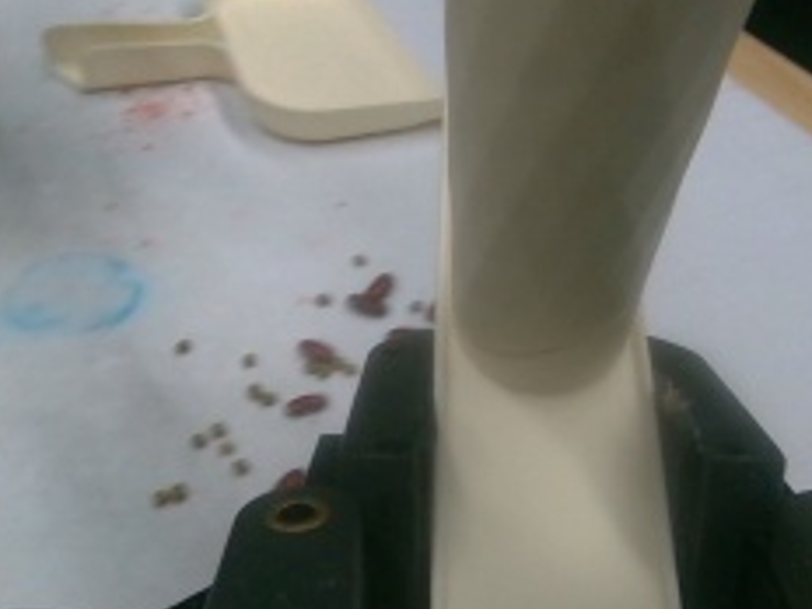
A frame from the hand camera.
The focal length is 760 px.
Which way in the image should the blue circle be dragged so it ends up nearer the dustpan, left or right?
Right

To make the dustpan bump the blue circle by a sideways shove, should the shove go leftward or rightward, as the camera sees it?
Leftward

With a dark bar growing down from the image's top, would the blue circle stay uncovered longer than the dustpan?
Yes

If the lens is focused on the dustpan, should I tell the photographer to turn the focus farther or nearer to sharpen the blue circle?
Nearer

